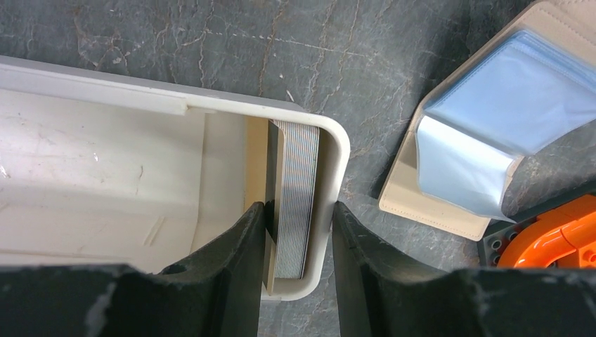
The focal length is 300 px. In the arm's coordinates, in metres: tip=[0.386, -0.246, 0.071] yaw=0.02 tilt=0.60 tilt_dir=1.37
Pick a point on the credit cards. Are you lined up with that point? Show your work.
Credit cards: pixel (295, 197)
Where the gripper would land if lowered straight down: (298, 207)
Error right in the image: about -0.004 m
Error up in the image: about 0.013 m
Image right, in the arm's axes = (cos(yaw), sin(yaw)) = (cos(0.02), sin(0.02)) = (1.000, 0.020)
Image up, in the arm's axes = (-sin(yaw), cos(yaw)) = (-0.020, 1.000)
Move = error right * image right + error up * image up = -0.004 * (1.000, 0.020) + 0.013 * (-0.020, 1.000) = (-0.004, 0.013) m
New position = tip + move = (0.386, -0.246) + (-0.004, 0.013) = (0.382, -0.233) m
Distance to move = sqrt((-0.004)^2 + 0.013^2) = 0.014 m
Lined up (within 0.02 m)? 0.014 < 0.02, so yes
